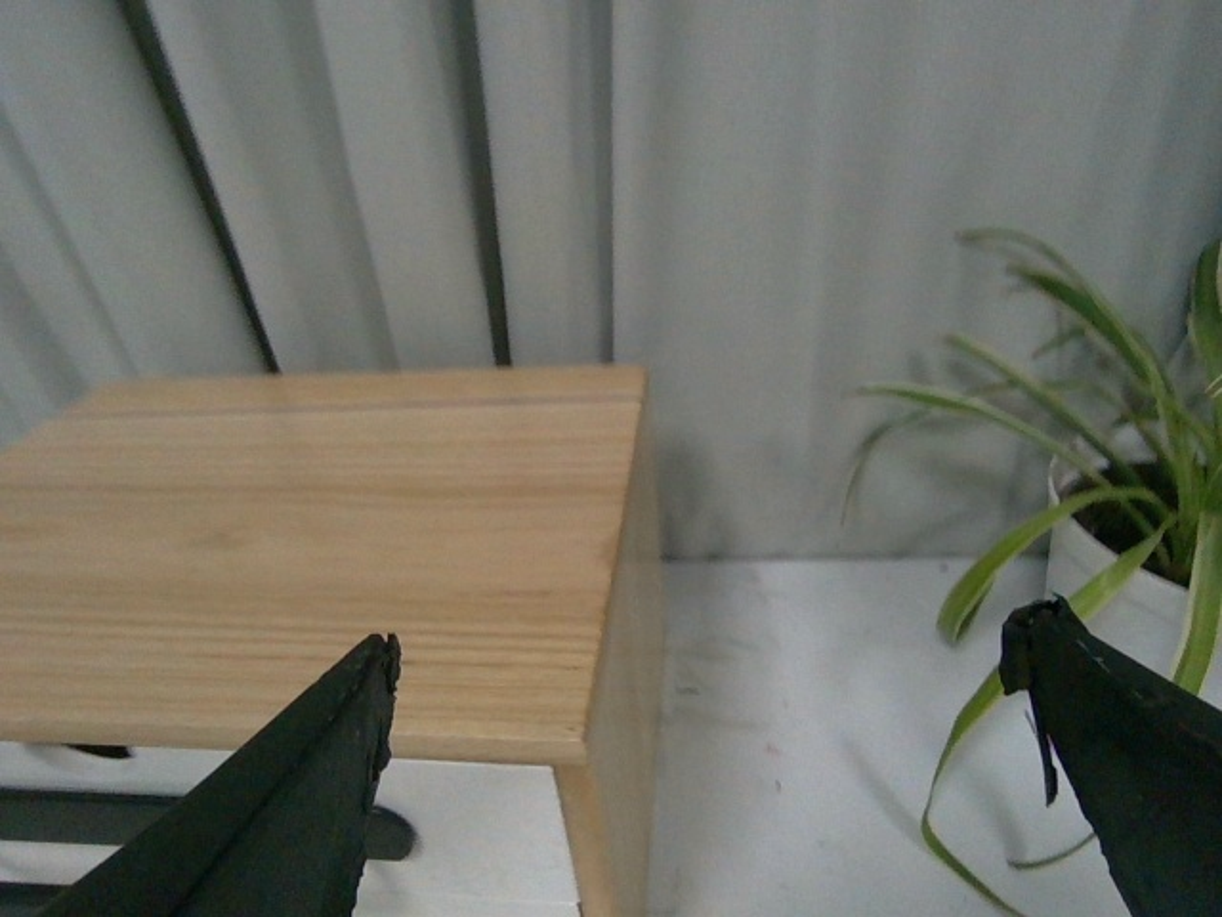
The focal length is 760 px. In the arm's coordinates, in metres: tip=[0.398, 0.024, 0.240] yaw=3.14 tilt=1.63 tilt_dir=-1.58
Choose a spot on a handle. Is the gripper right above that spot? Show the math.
Handle: pixel (67, 818)
Where the gripper would land: below the image
Gap right in the image ≈ -0.209 m
Gap up in the image ≈ 0.101 m
Image right, in the arm's axes = (cos(yaw), sin(yaw)) = (cos(3.14), sin(3.14)) = (-1.000, 0.002)
Image up, in the arm's axes = (-sin(yaw), cos(yaw)) = (-0.002, -1.000)
Move = gap right * image right + gap up * image up = -0.209 * (-1.000, 0.002) + 0.101 * (-0.002, -1.000) = (0.209, -0.101) m
New position = tip + move = (0.398, 0.024) + (0.209, -0.101) = (0.607, -0.077) m
Length of the move = sqrt(0.209^2 + (-0.101)^2) = 0.232 m
Lined up (within 0.02 m)? 0.232 >= 0.02, so no
